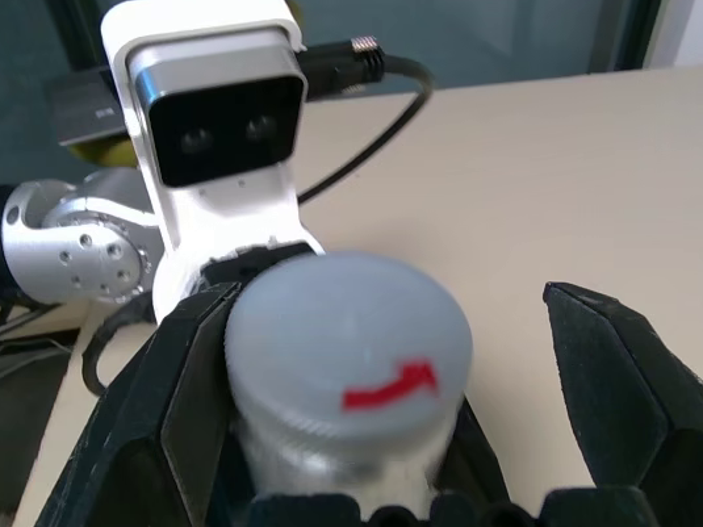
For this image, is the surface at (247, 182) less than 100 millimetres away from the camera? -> Nope
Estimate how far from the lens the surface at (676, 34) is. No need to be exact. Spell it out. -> One thousand three hundred forty-one millimetres
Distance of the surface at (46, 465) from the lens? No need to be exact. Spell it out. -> Two hundred seventy-four millimetres
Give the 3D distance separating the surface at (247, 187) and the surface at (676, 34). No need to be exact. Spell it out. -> One thousand five hundred fifty-nine millimetres
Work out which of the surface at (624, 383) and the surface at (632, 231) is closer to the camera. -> The surface at (624, 383)
